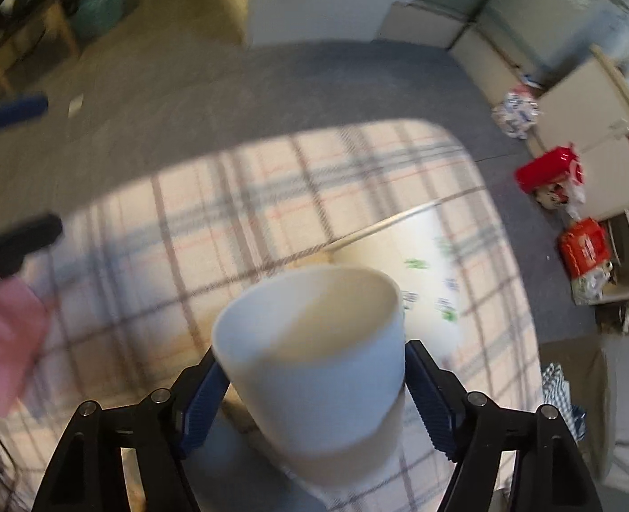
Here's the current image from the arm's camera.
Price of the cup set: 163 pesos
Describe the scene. A gripper with dark jaws holds a plain white cup above a table with a plaid cover. Another white cup with small green markings lies on the table. Behind it are a grey floor, pale cabinets and some red and white packages.
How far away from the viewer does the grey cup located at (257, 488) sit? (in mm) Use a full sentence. The estimated depth of the grey cup located at (257, 488) from the camera is 134mm.
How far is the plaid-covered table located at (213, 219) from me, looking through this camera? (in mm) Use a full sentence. The plaid-covered table located at (213, 219) sits 170mm from the camera.
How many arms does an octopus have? Eight
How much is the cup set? 163 pesos
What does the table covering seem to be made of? Fabric, like cloth
